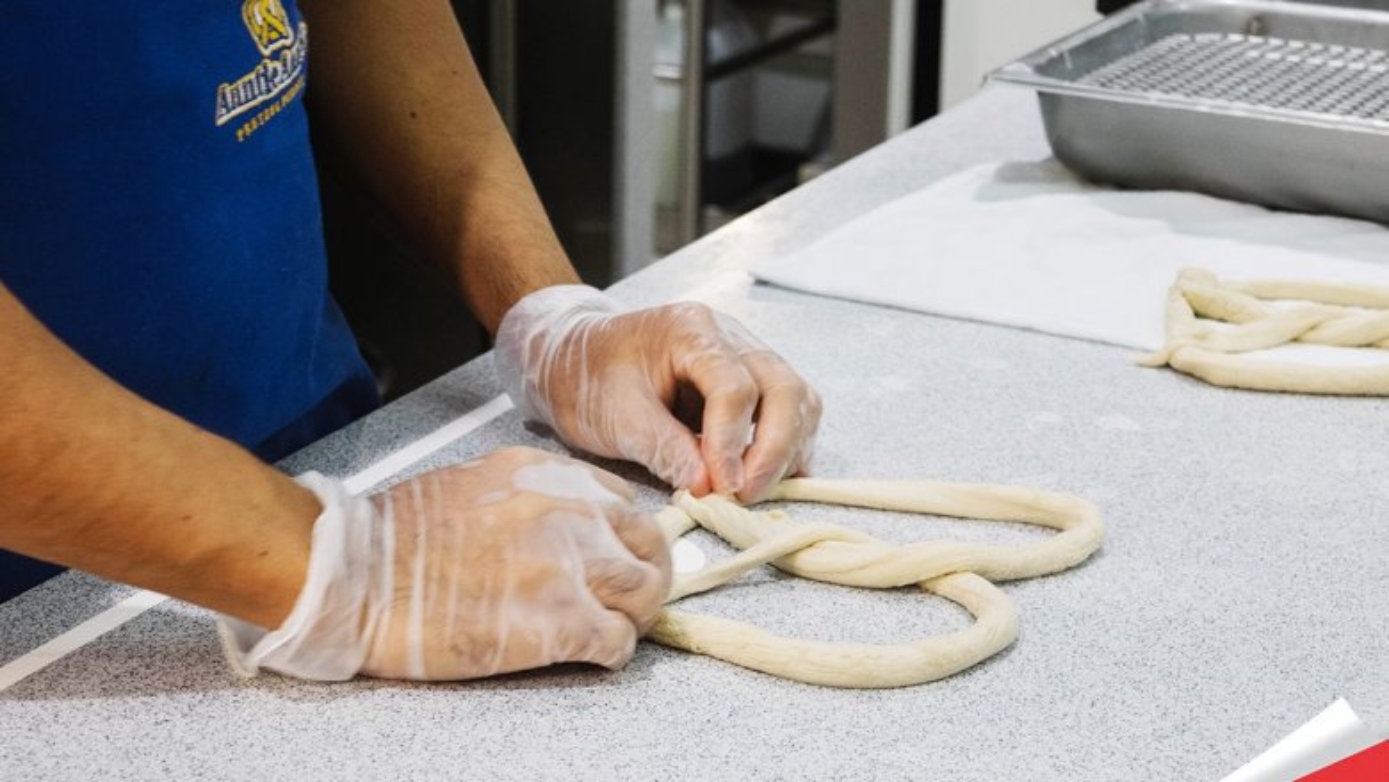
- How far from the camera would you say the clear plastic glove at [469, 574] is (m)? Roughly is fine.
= 1.00
